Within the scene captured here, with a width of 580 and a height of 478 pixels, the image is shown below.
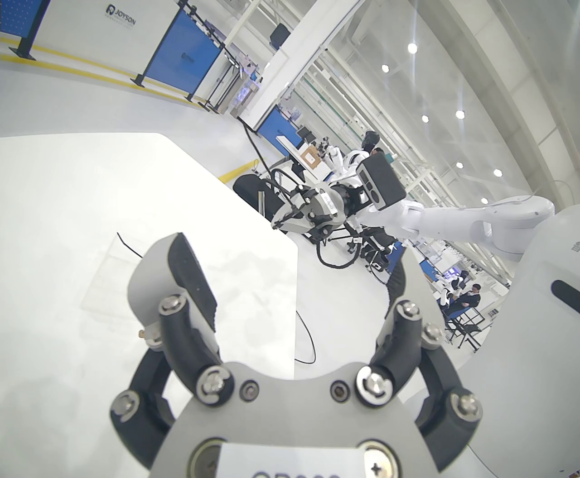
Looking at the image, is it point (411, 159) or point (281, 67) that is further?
point (411, 159)

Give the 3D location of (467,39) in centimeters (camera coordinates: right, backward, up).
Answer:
(254.5, -282.9, 294.2)

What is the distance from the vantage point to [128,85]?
8.134ft

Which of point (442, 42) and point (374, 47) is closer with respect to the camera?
point (442, 42)

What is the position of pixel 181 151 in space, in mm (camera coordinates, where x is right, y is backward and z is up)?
(-364, -682, 280)

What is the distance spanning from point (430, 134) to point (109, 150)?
619.6 centimetres

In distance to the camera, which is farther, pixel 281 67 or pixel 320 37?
pixel 281 67

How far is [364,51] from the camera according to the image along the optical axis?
436.7 cm

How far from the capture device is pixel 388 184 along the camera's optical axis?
258 mm

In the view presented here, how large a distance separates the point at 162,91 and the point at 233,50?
2.01 metres

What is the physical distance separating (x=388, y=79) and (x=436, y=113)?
1256 mm

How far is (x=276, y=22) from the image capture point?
4.13 meters

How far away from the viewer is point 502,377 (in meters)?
0.30

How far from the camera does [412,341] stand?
7.1 centimetres

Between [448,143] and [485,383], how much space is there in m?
6.02

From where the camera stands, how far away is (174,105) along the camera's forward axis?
319.6 cm

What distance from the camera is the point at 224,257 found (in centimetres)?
47.2
